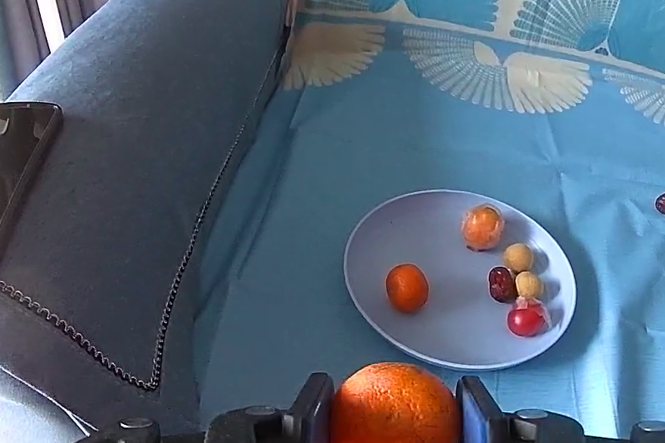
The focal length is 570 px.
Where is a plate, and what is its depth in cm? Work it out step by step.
Pixel: (458, 331)
Edges: (344, 255), (575, 304)
Size in pixels = √((575 - 344)² + (304 - 255)²) = 236 px
True size ≈ 19.0 cm
Depth = focal length × true size / size in pixels = 570 × 19.0 / 236 = 45.9 cm
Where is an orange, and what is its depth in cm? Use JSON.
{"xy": [396, 419], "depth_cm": 12.6}
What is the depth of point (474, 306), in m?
0.449
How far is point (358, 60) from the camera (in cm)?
69.9
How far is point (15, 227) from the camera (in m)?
0.265
